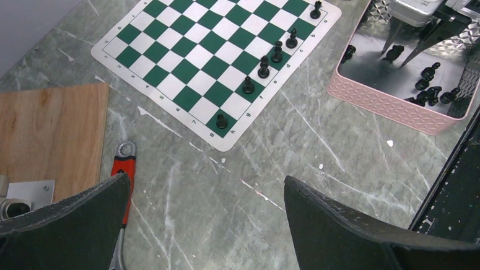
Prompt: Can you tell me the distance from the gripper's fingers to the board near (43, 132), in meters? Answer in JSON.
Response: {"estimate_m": 0.416}

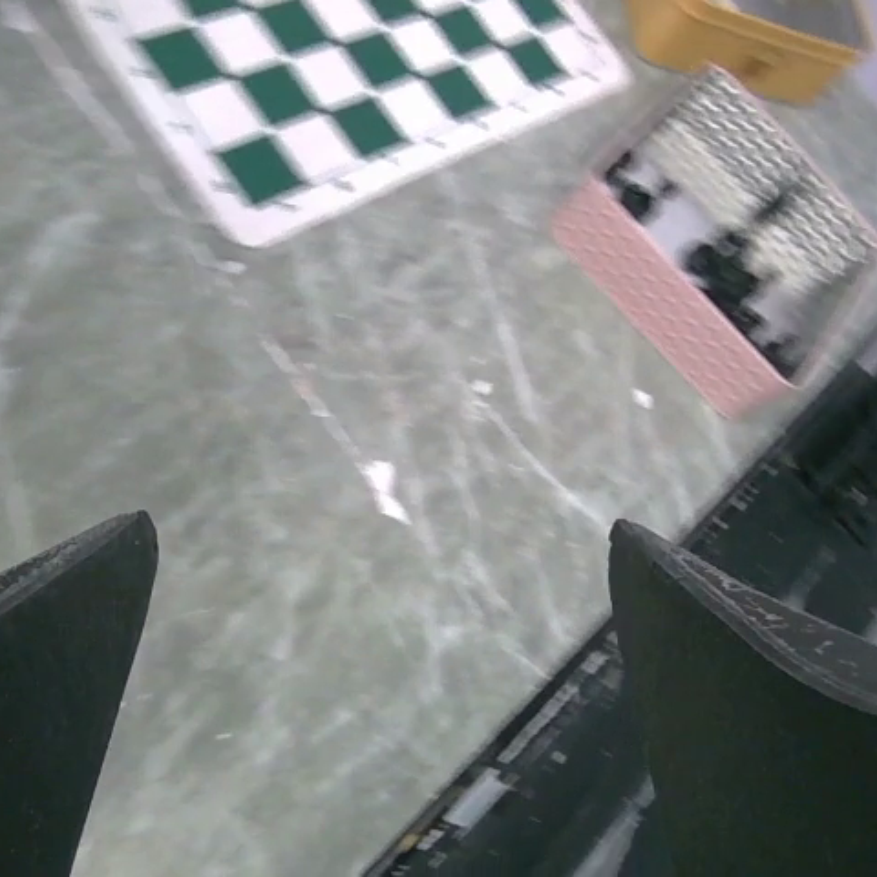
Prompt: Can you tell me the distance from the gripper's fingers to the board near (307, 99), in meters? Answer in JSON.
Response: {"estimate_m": 0.362}

